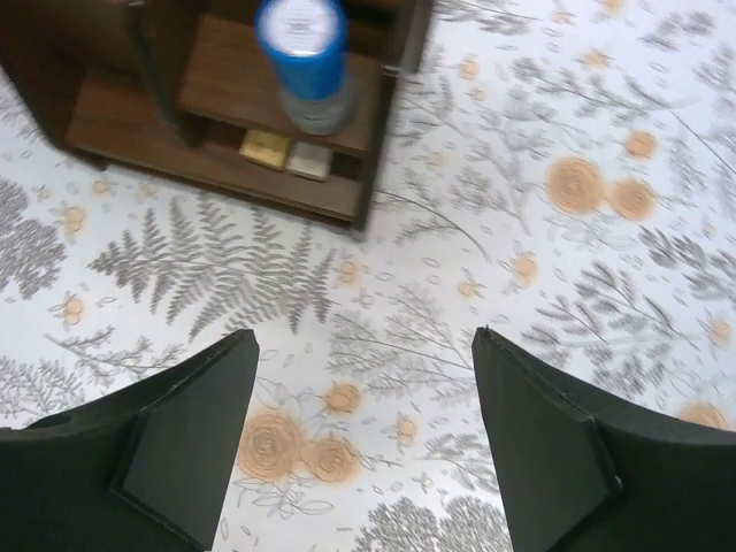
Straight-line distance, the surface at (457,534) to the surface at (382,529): 1.9 in.
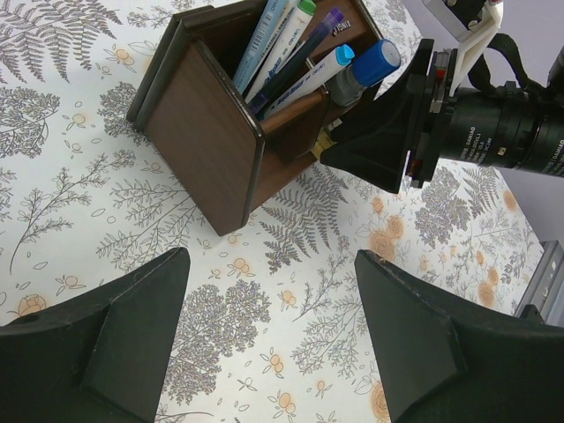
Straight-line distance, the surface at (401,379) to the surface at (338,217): 12.4 in.
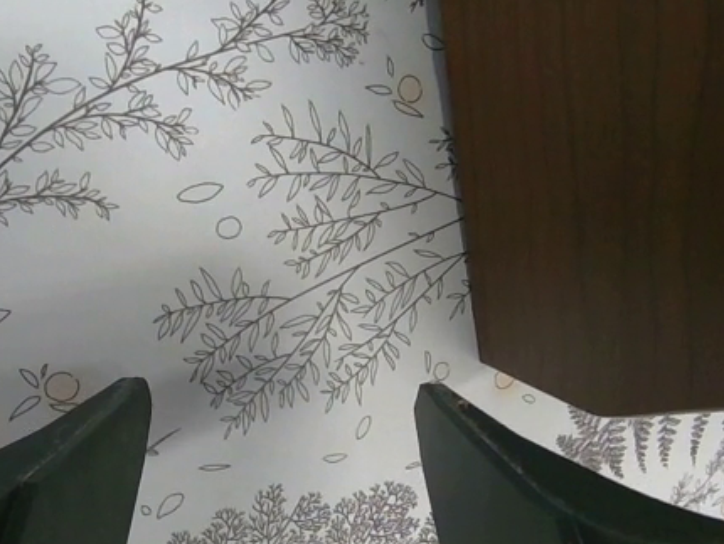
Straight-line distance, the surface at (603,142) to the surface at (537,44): 1.0 in.
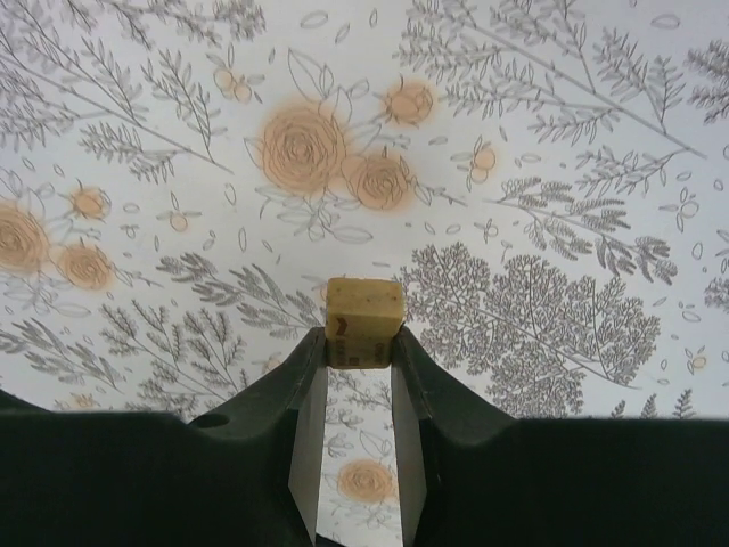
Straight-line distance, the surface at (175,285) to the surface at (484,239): 6.8 in.
